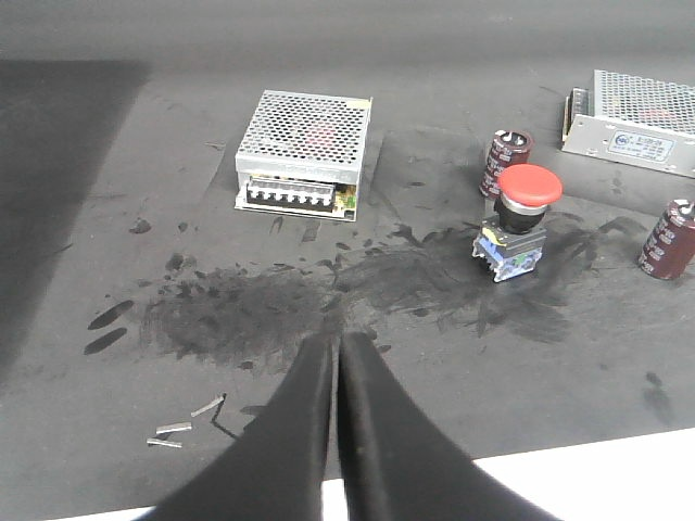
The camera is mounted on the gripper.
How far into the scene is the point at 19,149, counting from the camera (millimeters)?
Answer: About 479 mm
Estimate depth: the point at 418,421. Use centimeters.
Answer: About 8.2 cm
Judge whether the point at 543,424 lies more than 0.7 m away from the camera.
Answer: No
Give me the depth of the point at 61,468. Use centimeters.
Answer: About 27.7 cm
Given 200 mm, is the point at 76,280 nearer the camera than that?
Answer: No
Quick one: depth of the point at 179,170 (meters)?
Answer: About 0.461 m
